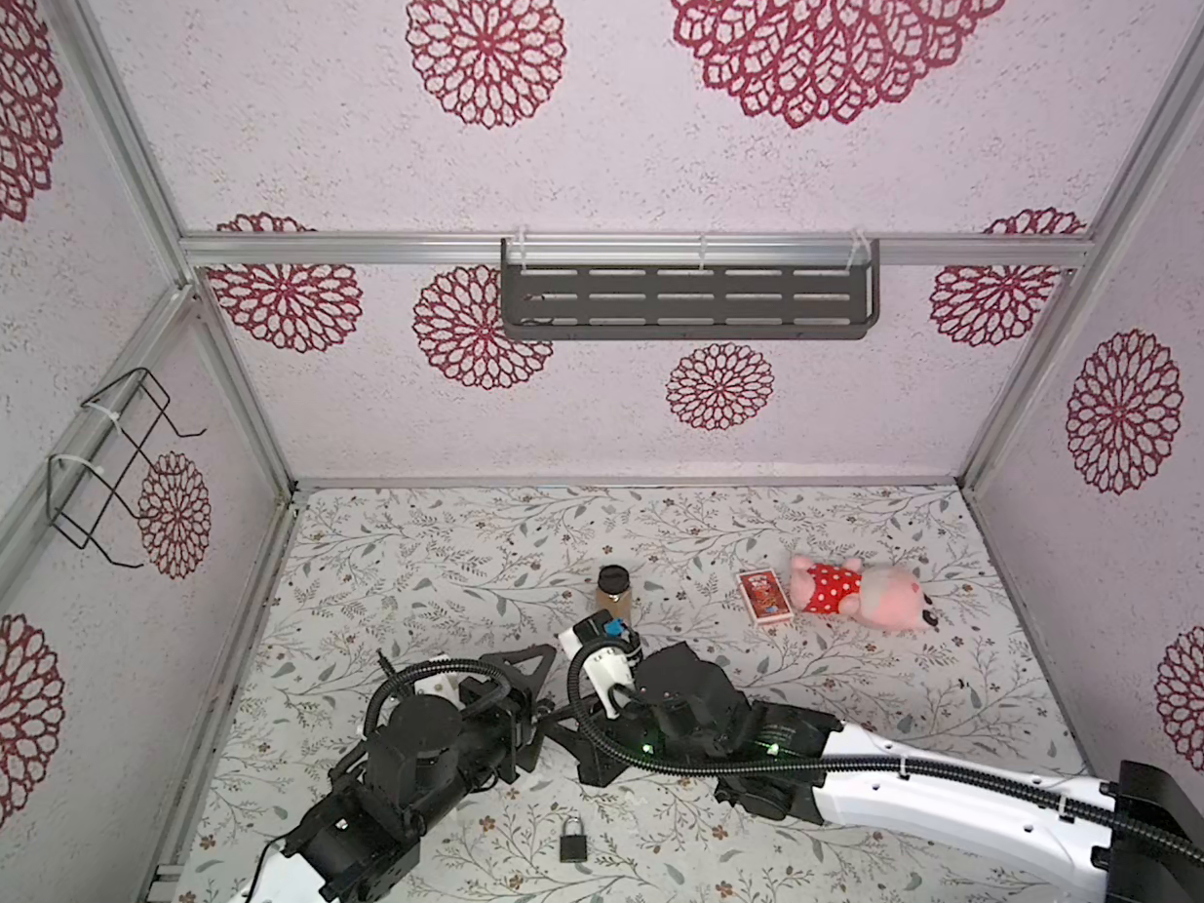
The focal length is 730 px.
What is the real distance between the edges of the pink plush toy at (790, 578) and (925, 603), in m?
0.187
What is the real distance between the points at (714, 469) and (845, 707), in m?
0.481
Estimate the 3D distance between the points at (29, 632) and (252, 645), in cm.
34.2
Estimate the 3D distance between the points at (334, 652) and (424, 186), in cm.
63.0
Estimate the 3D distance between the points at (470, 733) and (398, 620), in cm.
45.3
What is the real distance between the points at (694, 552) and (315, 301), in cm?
66.4
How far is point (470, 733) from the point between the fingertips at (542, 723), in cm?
9.8
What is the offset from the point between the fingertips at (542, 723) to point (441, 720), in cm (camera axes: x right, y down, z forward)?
-6.8, -3.9, -15.6
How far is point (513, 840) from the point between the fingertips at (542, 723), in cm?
21.8
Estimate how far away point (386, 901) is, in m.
0.821
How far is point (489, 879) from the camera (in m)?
0.832
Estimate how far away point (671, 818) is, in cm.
87.8
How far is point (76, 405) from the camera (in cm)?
78.2
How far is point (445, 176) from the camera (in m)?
0.893
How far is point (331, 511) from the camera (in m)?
1.197
